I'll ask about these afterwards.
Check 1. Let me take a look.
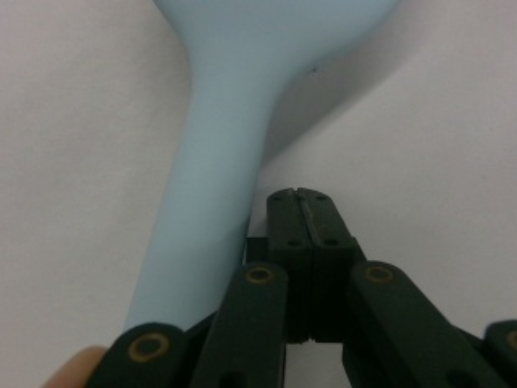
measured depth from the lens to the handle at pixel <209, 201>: 4 inches.
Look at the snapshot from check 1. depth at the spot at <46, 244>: 5 inches.
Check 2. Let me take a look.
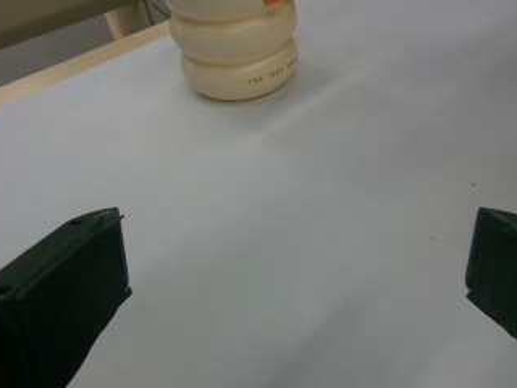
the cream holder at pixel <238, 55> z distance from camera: 10 inches.
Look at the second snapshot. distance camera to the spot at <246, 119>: 11 inches.
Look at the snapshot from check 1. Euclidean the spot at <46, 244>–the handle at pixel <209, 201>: 3 inches.
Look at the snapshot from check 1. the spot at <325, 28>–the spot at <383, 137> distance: 2 inches.
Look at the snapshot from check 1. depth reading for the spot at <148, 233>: 5 inches.
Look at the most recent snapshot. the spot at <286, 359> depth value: 6 inches.
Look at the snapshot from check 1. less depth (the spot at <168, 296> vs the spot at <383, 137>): The spot at <168, 296>.
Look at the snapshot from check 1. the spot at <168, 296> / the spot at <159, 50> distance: 3 inches.
